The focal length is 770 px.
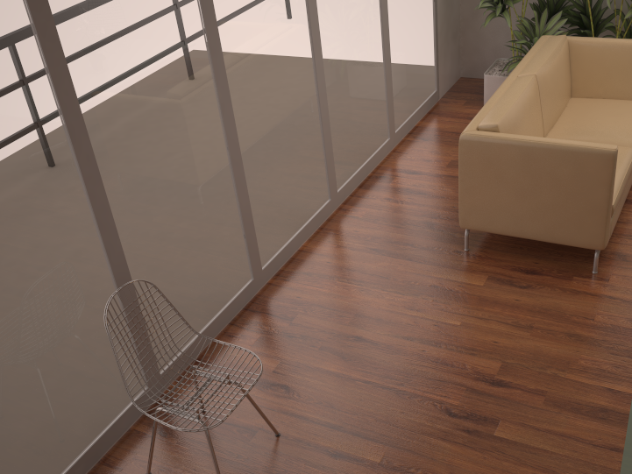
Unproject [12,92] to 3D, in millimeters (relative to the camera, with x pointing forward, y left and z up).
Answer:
(2926, 1134, 539)

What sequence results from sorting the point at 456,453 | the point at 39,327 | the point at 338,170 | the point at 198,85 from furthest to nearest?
the point at 338,170
the point at 198,85
the point at 456,453
the point at 39,327

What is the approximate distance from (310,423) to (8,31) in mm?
2169

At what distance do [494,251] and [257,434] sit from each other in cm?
199

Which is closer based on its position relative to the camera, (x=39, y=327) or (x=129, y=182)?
(x=39, y=327)

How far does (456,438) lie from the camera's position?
3550mm

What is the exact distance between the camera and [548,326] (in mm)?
4163

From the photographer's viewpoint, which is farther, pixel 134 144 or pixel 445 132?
pixel 445 132

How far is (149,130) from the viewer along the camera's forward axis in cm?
363

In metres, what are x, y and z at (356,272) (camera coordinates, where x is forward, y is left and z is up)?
(4.81, -0.25, -0.22)

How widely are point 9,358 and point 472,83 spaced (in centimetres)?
529

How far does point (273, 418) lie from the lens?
3.79 metres

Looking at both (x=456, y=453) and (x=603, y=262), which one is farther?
(x=603, y=262)

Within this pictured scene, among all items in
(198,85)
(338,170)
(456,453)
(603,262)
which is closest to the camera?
(456,453)

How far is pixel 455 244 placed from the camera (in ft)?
16.2

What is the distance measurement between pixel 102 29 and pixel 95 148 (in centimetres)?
49

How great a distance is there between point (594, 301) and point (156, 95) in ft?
8.52

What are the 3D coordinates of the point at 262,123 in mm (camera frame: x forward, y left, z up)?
(4478, 306, 651)

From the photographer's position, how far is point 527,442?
3.48m

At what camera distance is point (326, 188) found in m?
5.32

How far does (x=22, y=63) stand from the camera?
295 cm

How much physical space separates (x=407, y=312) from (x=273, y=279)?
36.4 inches

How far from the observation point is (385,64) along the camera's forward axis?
5823 mm
